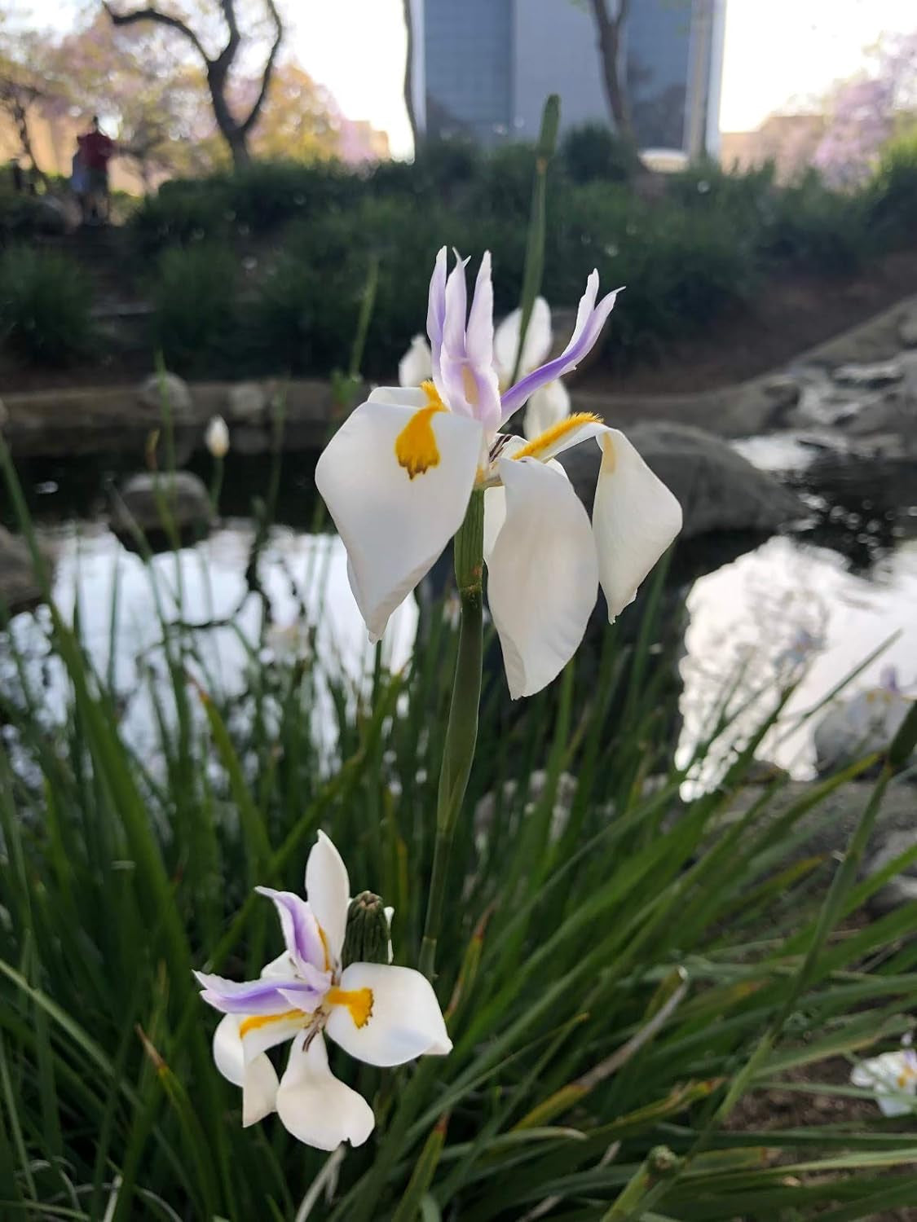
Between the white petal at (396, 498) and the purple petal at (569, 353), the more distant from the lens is the purple petal.
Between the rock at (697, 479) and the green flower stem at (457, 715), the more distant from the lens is the rock.
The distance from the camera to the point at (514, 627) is 27.4 cm.
